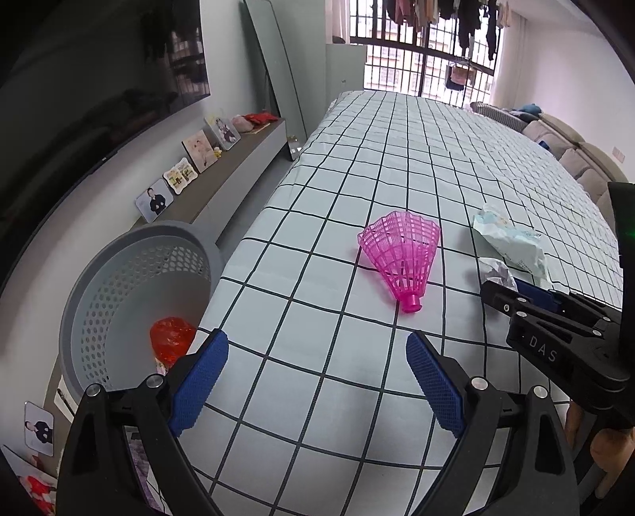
Give the depth of the spot at <218, 120> relative to the camera. Use centimeters. Return JSON.
Answer:
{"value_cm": 112}
What is the distance between the spot at <436, 322> and the spot at <330, 406>, measured point to point? Use centimeters. Return JSON.
Answer:
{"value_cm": 10}
Compute the depth of the spot at <465, 220> in camera coordinates. Use centimeters. Return JSON.
Answer:
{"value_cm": 24}
Let me know how far beyond the spot at <436, 322> the spot at <140, 342> sits along the viewing direction. Use centimeters. Return JSON.
Answer:
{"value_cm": 17}
